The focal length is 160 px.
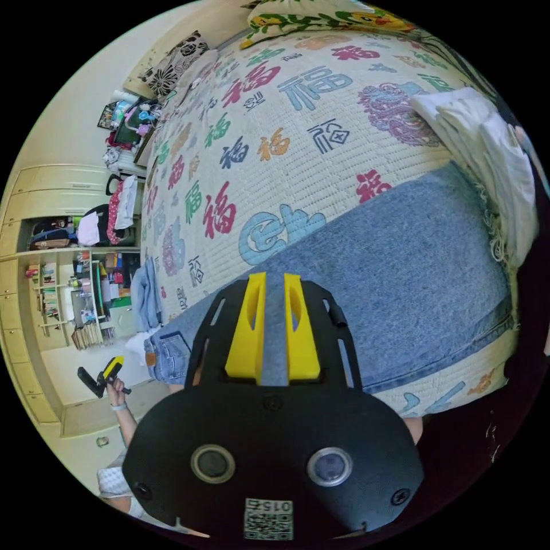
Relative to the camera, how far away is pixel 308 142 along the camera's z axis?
0.19 m

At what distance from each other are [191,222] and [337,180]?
35.6cm

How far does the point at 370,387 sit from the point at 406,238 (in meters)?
0.20

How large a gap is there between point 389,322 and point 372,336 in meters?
0.03

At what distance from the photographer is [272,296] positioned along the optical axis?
0.796 ft

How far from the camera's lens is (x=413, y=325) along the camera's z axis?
141 mm

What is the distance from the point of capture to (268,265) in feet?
0.79

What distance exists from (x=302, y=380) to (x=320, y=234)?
0.18m

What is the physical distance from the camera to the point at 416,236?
135 mm

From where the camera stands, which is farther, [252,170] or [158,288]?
[158,288]

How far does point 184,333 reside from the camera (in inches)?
16.22

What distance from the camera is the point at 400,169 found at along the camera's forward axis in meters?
0.14

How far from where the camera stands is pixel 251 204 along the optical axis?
258mm

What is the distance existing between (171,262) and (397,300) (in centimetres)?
56.1

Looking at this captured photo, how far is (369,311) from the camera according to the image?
0.17m

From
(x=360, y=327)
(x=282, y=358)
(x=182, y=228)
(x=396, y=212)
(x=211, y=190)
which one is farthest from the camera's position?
(x=182, y=228)

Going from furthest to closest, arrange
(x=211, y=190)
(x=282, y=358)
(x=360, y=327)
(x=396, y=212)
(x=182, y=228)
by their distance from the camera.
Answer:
(x=182, y=228) → (x=211, y=190) → (x=282, y=358) → (x=360, y=327) → (x=396, y=212)

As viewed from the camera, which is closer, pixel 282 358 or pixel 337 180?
pixel 337 180

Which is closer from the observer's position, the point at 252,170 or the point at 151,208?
the point at 252,170

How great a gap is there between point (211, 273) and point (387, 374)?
359mm

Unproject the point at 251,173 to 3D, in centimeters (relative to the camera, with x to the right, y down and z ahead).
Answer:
(-4.1, -18.8, 25.2)

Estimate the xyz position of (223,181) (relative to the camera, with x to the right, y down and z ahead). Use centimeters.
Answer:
(-10.8, -20.2, 29.2)

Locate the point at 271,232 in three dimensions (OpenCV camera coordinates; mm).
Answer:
(-5, -71, 243)
